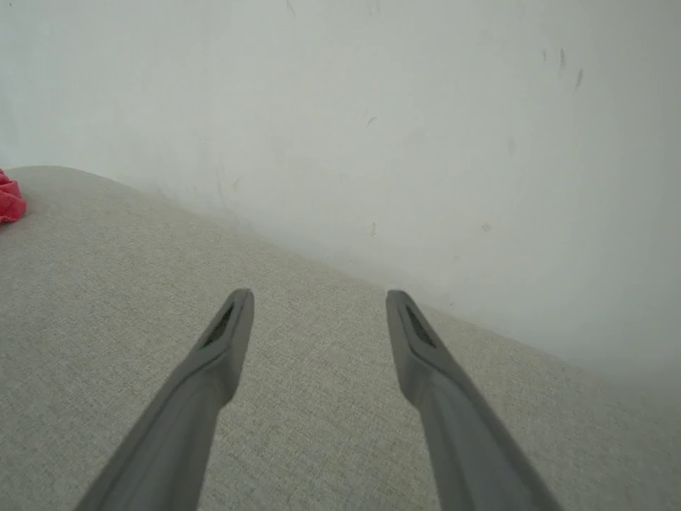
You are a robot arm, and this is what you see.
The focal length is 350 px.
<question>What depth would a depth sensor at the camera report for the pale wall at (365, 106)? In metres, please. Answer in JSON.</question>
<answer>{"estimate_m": 0.390}</answer>
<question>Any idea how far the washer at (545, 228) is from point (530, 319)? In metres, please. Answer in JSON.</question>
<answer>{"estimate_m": null}</answer>
